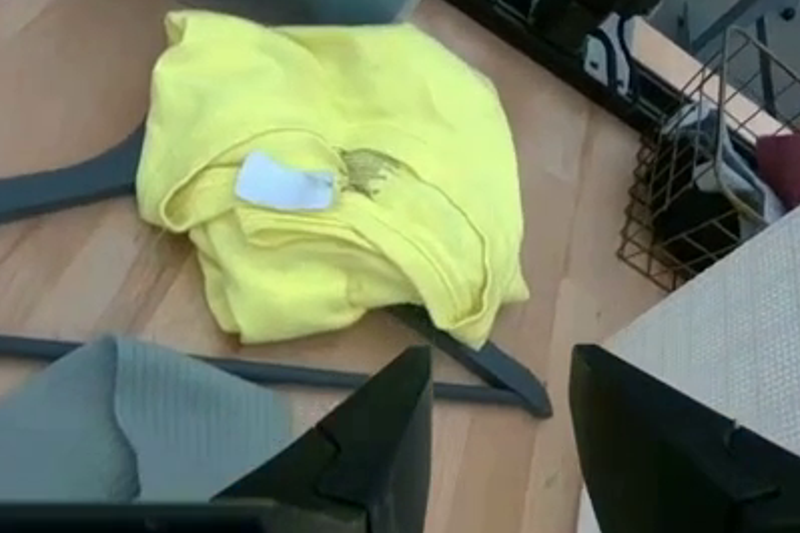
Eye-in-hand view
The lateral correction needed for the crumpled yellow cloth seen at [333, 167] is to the left.
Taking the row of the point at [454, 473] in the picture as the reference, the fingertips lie above it.
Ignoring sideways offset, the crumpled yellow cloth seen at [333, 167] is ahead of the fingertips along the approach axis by 26.5 cm.
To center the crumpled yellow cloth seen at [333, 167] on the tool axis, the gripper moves 6.9 cm left and 2.3 cm down.
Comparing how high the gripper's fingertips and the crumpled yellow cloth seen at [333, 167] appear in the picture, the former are lower.
